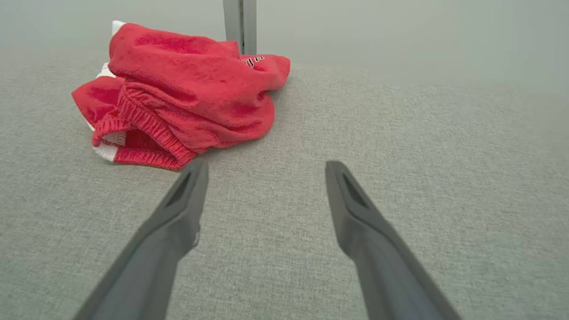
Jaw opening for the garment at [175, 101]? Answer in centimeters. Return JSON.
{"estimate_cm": 10.8}
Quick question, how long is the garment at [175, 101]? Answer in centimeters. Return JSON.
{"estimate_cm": 17.0}
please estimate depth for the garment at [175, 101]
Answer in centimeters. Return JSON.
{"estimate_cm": 21.4}
